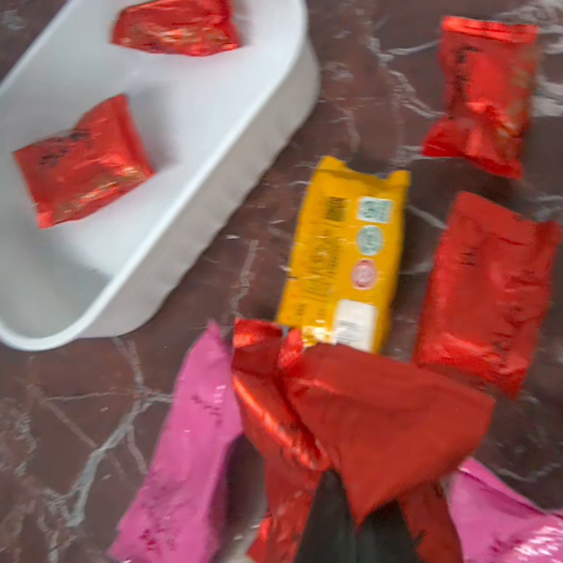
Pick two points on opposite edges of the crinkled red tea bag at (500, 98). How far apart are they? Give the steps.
Actual size ≈ 4.5 cm
Endpoints: (447, 91), (529, 102)
Size in the image = √((529 − 447)² + (102 − 91)²) = 83 px
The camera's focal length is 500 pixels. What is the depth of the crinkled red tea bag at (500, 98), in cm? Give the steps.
Depth = focal length × actual size / size in the image = 500 × 4.5 / 83 = 27.1 cm
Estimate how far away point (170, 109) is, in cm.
36.0
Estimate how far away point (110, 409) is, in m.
0.31
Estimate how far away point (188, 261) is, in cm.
30.8
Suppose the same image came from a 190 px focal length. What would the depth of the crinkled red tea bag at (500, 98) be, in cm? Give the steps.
Depth = focal length × actual size / size in the image = 190 × 4.5 / 83 = 10.3 cm
